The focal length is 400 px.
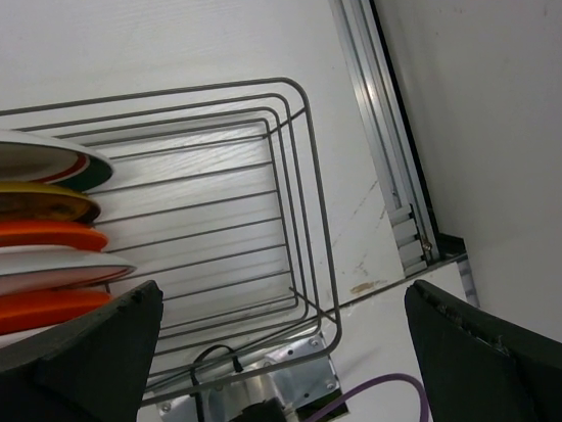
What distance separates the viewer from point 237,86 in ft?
1.419

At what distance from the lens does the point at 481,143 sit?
0.402m

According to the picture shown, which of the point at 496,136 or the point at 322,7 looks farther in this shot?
the point at 322,7

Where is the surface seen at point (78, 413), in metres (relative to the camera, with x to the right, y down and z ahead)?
(-0.045, 0.045, 0.087)

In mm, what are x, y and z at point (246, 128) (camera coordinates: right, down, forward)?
(-37, -89, 438)

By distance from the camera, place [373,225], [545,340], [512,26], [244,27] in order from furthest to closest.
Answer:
[373,225] → [244,27] → [512,26] → [545,340]

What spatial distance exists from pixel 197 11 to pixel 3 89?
7.96 inches

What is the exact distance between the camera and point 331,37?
449 millimetres

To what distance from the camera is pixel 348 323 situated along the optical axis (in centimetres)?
47.9

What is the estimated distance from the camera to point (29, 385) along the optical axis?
0.234ft

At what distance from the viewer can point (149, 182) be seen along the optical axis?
0.421 m

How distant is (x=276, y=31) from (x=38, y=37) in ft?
0.767

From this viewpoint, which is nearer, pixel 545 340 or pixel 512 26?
pixel 545 340

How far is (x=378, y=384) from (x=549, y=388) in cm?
47.5

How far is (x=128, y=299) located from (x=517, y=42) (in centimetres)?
34.8

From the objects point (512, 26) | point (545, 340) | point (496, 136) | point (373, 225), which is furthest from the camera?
point (373, 225)

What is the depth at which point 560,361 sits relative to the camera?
7.1 cm

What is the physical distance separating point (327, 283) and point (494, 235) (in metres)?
0.193

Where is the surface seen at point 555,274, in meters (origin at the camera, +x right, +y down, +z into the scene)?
(0.259, 0.060, 0.370)

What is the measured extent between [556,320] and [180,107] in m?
0.437

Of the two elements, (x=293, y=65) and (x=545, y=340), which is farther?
(x=293, y=65)

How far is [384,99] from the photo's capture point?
0.486 meters

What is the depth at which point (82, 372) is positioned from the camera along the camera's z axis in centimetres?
8.9
